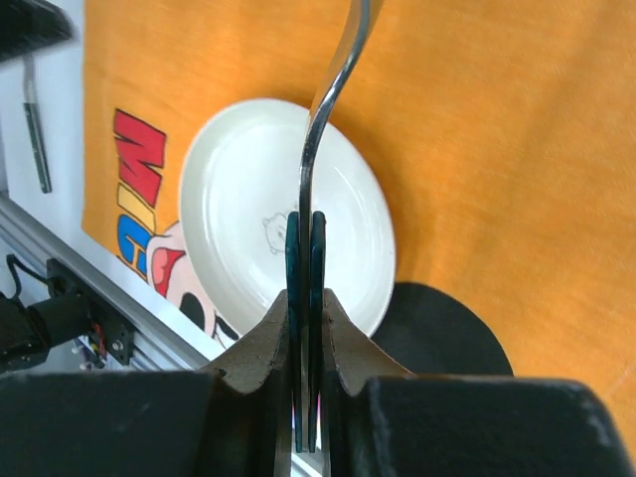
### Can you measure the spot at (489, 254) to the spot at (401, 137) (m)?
roughly 0.087 m

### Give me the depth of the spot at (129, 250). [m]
roughly 0.445 m

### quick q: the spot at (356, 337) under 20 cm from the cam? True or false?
true

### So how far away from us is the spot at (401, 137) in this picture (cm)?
roughly 23.7 cm

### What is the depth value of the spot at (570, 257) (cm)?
roughly 20.5 cm

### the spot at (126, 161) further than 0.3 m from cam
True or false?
true

